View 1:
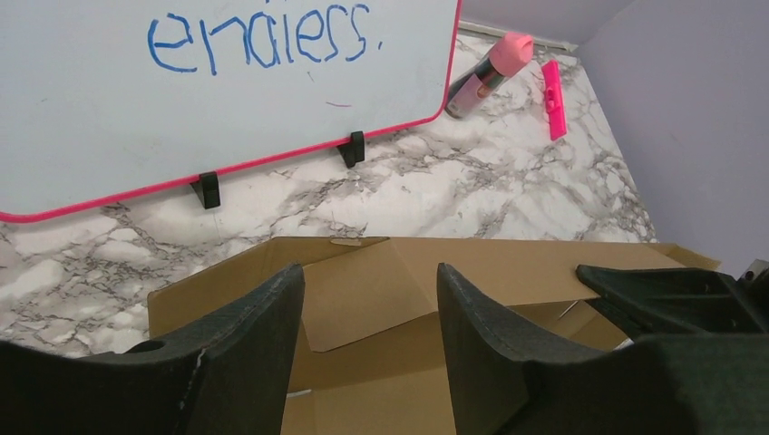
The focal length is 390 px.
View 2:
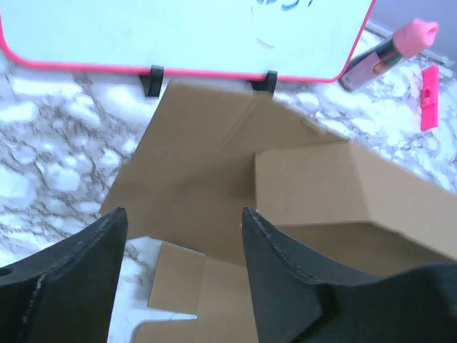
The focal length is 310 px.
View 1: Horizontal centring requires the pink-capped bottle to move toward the left.
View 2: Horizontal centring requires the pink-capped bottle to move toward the left.
